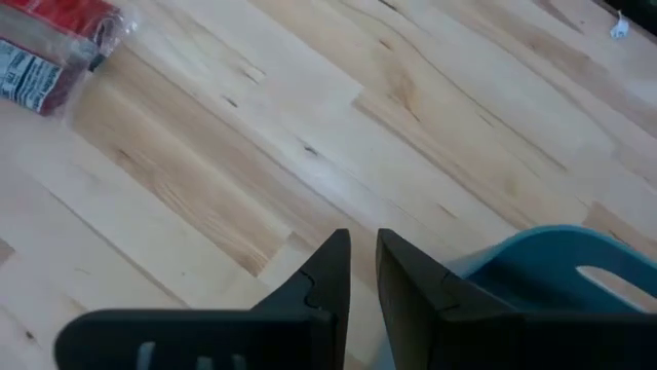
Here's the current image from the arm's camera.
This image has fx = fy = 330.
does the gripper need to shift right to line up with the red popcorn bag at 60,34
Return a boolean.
false
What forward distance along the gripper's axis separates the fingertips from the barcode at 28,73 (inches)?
6.5in
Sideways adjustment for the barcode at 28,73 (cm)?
left: 23.7cm
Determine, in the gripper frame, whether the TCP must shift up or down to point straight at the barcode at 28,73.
up
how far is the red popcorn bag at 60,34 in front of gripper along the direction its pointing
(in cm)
20.0cm
